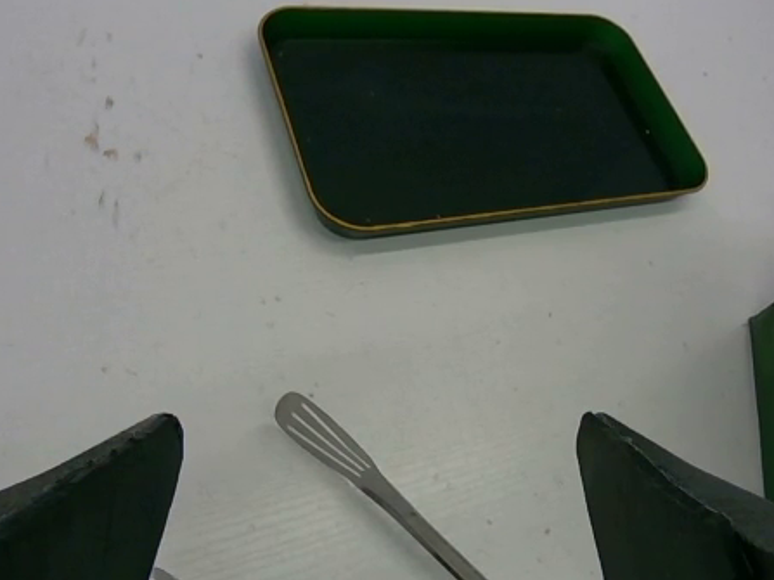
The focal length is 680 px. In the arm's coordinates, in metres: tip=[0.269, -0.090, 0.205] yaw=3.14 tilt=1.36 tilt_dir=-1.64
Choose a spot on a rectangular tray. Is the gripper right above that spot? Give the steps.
Rectangular tray: pixel (435, 120)
Going straight down, the gripper lands at: (285, 558)
Offset right in the picture ≈ 0.077 m
Offset up in the picture ≈ 0.293 m
Picture right, in the arm's axes = (cos(yaw), sin(yaw)) = (cos(3.14), sin(3.14)) = (-1.000, 0.002)
Picture up, in the arm's axes = (-sin(yaw), cos(yaw)) = (-0.002, -1.000)
Move = offset right * picture right + offset up * picture up = 0.077 * (-1.000, 0.002) + 0.293 * (-0.002, -1.000) = (-0.078, -0.293) m
New position = tip + move = (0.269, -0.090) + (-0.078, -0.293) = (0.191, -0.383) m
Distance to move = sqrt((-0.078)^2 + (-0.293)^2) = 0.303 m
Lined up (within 0.02 m)? 0.303 >= 0.02, so no
